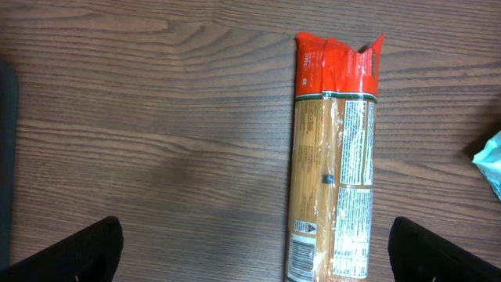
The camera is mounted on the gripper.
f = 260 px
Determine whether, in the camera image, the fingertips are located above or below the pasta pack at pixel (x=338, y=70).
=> Below
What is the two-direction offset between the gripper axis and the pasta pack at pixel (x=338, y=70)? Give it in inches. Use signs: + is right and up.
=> (3.1, 1.1)
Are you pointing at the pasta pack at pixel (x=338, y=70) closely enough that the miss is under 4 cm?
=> No
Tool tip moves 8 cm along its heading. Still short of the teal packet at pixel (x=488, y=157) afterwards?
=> Yes
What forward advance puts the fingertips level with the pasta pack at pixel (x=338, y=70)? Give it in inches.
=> 6.6
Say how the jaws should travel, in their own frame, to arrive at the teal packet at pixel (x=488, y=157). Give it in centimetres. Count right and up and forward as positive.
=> (24.2, -5.5, 15.4)
